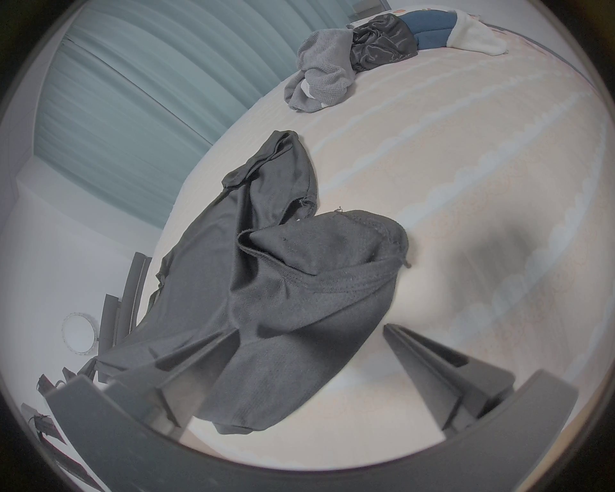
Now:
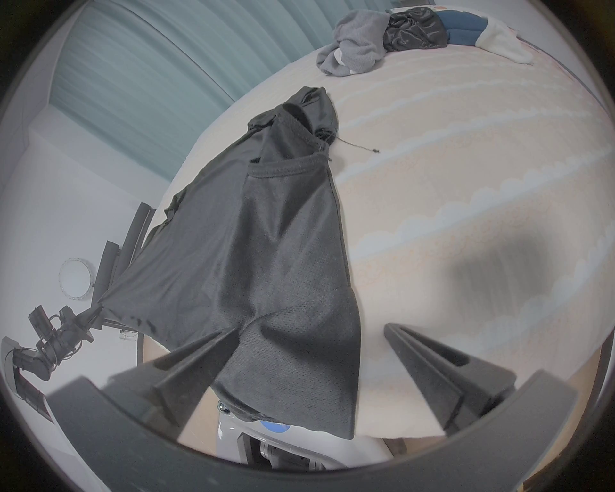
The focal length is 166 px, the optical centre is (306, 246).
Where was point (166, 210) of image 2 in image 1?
[158, 275]
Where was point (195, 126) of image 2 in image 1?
[178, 171]
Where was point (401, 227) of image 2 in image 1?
hidden
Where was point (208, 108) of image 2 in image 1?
[188, 153]
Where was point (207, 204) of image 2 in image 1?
[194, 279]
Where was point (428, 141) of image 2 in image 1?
[434, 208]
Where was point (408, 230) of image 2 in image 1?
hidden
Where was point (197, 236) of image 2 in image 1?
[190, 318]
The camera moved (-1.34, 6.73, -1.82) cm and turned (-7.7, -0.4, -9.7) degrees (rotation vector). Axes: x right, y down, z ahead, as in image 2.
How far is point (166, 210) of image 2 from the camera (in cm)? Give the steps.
Same point in image 1: (158, 275)
Lens distortion: too large to triangulate
Depth by eye ~ 40.6 cm
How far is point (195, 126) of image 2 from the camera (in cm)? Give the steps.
Same point in image 1: (178, 171)
Lens distortion: too large to triangulate
Depth by eye ~ 124.4 cm
